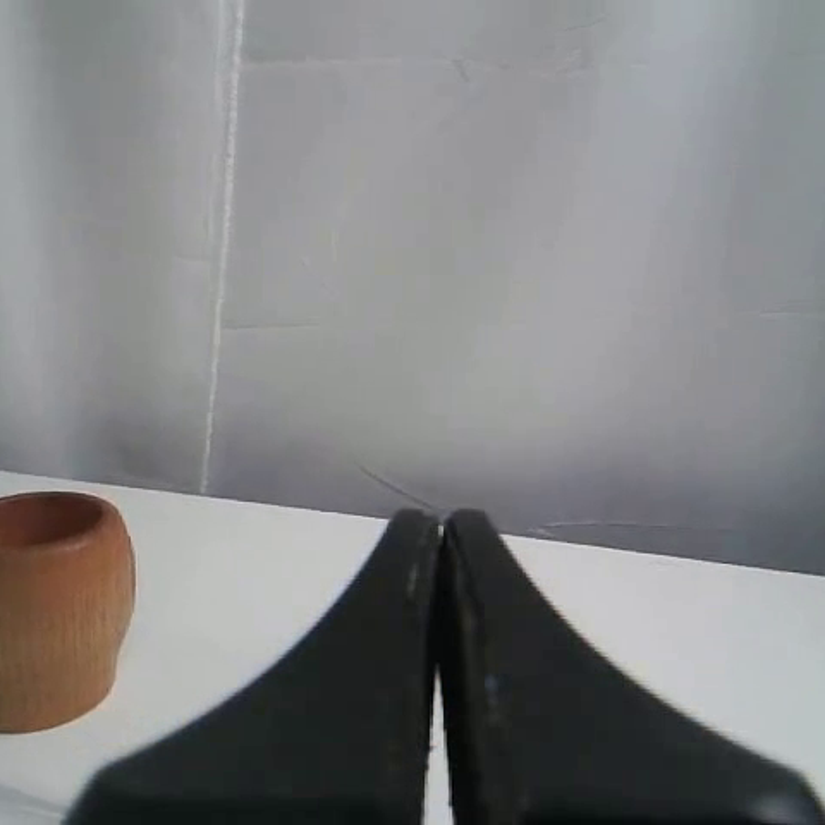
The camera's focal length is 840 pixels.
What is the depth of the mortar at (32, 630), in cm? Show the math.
Real size ≈ 13.3 cm
Endpoints: (32, 494), (32, 731)
Apparent size = 731 - 494 = 237 px
Distance = focal length * real size / apparent size = 840 * 13.3 / 237 = 47.1 cm
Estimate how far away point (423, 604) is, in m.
0.089
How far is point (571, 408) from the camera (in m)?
0.819
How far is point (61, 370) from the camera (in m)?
0.878
